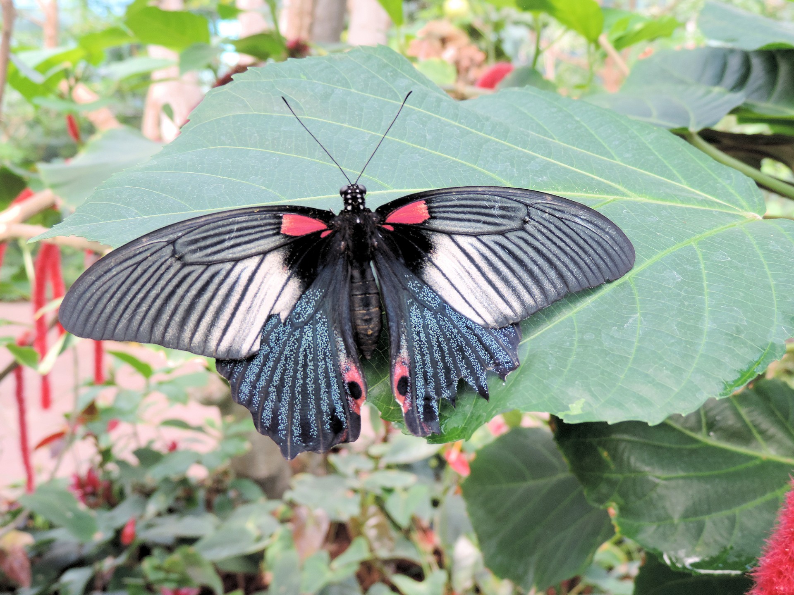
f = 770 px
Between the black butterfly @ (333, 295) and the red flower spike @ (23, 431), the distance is 21.8 cm.
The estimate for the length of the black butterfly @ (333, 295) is 12.0 cm.
